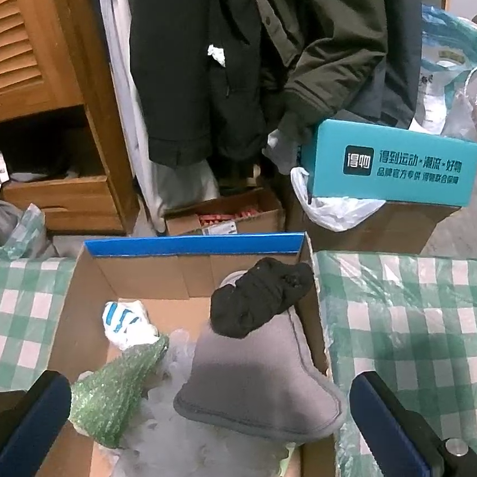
### Do you see a black bundled cloth anywhere?
Yes

### Find the green bubble-wrap cone and give the pixel.
(115,391)

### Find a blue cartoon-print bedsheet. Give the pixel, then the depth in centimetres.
Not found

### distance camera the teal box at (391,163)
(Unit: centimetres) Just the number.
51.2

